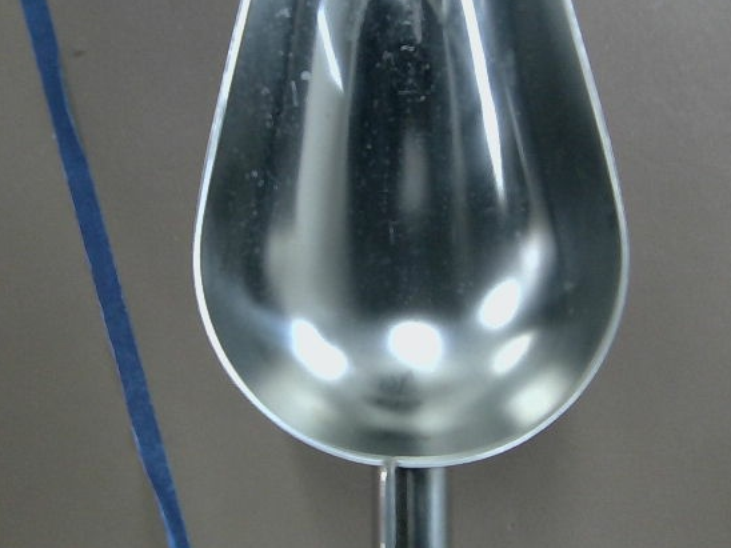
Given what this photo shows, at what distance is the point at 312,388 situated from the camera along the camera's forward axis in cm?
17.0

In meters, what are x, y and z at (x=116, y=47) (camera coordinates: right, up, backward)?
(-0.091, 0.083, -0.222)

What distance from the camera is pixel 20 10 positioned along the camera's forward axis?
0.22m

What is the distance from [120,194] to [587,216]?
16.2 cm

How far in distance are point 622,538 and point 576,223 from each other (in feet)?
0.40

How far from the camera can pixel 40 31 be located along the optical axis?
22.3 centimetres

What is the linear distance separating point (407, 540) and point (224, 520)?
12.2 centimetres

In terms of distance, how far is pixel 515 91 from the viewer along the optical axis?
19.6 cm

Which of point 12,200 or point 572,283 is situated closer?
point 572,283

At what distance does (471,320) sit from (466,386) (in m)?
0.02

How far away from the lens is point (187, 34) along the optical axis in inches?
8.69

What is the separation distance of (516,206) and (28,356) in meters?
0.19

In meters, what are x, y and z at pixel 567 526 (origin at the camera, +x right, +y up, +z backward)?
(0.073, -0.091, -0.226)

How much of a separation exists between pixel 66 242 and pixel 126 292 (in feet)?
0.10

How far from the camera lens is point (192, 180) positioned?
0.736ft

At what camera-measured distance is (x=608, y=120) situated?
0.706 feet

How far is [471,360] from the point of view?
177mm

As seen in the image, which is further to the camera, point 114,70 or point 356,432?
point 114,70

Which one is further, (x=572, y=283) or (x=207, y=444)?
(x=207, y=444)

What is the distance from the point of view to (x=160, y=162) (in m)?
0.22

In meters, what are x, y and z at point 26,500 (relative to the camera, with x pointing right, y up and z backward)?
(-0.130, -0.087, -0.236)
